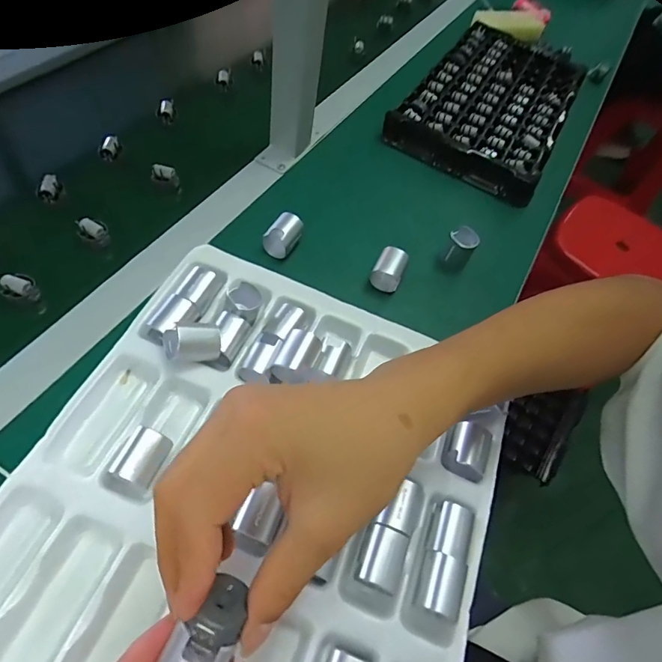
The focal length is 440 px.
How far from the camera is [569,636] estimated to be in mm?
285

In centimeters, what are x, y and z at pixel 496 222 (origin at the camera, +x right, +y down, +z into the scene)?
(20.1, -13.2, 54.1)

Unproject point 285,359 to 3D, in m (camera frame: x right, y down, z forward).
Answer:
(-0.035, 0.022, 0.343)

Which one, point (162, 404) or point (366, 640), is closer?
point (366, 640)

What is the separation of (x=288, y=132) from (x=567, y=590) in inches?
54.36

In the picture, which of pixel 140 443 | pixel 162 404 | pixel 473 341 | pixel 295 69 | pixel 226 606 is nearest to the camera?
pixel 226 606

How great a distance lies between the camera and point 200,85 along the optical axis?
23.38 inches

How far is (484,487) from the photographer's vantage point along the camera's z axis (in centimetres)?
34.2

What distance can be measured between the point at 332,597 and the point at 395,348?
0.666 feet

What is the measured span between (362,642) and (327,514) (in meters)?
0.144

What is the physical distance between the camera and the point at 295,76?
0.461 meters

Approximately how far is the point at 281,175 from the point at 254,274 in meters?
0.161

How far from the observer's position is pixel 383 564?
0.291 metres

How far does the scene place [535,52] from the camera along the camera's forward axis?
29.42 inches

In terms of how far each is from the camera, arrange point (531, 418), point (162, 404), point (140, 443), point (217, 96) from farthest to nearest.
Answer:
point (531, 418) > point (217, 96) > point (162, 404) > point (140, 443)

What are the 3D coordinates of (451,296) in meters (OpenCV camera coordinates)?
(0.124, -0.035, 0.459)

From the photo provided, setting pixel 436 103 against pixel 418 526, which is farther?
pixel 436 103

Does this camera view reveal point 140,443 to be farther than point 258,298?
No

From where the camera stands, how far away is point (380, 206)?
1.691 feet

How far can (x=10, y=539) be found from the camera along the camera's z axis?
0.936 feet

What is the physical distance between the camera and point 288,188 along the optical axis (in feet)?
1.656

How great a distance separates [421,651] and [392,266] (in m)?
0.307

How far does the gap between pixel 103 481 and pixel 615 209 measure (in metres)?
1.130
